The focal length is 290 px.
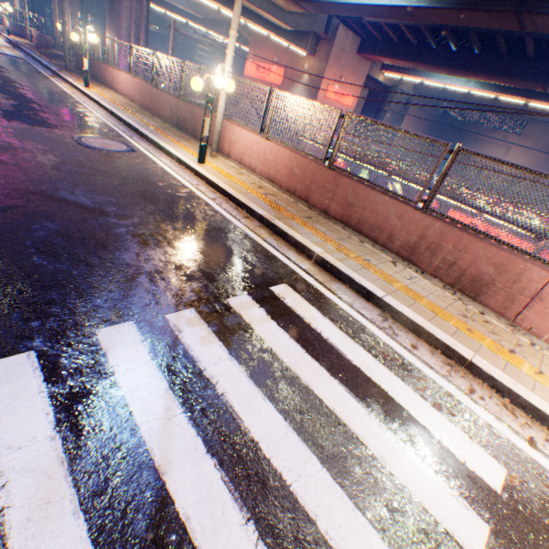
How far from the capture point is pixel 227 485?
200cm

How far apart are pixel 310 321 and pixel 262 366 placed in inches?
43.3

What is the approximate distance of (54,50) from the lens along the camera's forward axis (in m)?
25.3

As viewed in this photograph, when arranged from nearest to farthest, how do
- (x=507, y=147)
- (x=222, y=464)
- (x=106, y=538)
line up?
(x=106, y=538) → (x=222, y=464) → (x=507, y=147)

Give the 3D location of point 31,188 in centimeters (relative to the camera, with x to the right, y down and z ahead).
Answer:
(-390, -137, 475)

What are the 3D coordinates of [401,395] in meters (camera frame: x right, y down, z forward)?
(1.38, 1.32, 3.16)

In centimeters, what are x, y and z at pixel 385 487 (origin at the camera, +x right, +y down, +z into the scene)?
(88, 168, 228)

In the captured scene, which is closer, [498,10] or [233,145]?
[233,145]

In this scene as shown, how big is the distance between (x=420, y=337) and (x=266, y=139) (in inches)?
270

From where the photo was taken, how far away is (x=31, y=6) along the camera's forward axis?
38.1 metres

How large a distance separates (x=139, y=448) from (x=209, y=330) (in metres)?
1.32

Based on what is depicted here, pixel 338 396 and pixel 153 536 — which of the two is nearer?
pixel 153 536

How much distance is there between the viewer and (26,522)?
62.6 inches

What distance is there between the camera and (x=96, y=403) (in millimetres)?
2217

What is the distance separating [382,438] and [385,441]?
1.2 inches

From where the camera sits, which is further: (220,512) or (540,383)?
(540,383)

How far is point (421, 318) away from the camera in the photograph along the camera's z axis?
14.1 feet

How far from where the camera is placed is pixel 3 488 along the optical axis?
1682 millimetres

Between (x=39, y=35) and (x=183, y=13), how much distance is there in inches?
541

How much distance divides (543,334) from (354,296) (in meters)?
3.11

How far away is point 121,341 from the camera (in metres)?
2.75

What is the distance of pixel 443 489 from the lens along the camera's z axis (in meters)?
2.39

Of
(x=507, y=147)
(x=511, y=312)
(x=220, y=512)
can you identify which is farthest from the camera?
(x=507, y=147)
